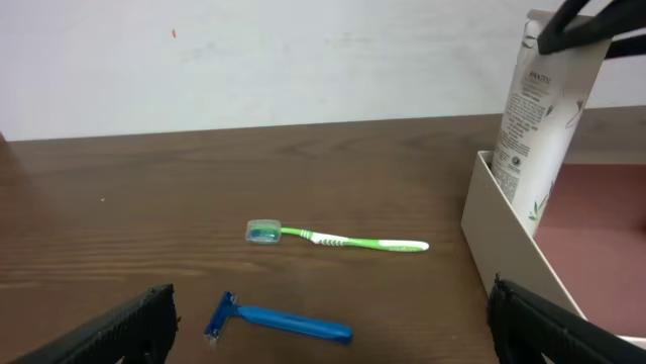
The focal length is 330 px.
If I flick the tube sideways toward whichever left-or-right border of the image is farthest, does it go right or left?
left
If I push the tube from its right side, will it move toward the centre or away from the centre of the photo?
toward the centre
